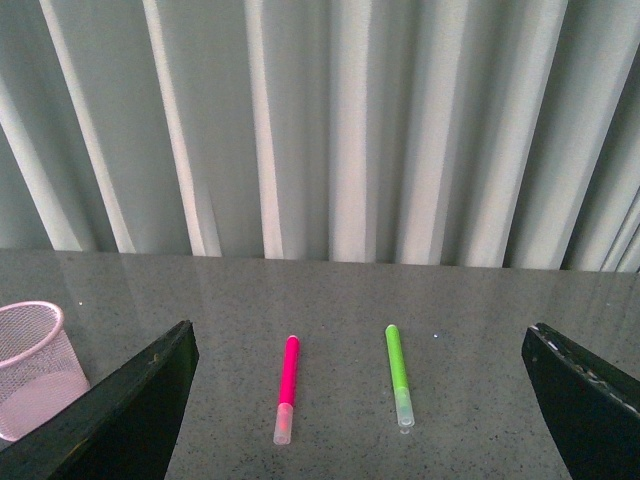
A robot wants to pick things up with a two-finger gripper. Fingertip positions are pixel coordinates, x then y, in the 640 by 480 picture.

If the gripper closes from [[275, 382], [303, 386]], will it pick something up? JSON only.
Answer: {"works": true}

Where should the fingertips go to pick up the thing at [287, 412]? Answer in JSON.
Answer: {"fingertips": [[272, 384], [305, 385]]}

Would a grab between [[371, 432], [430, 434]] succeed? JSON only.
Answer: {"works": false, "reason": "misses"}

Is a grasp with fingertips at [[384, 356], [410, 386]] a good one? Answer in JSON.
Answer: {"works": false, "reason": "slips"}

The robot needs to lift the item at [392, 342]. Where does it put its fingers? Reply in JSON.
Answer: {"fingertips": [[380, 371], [414, 372]]}

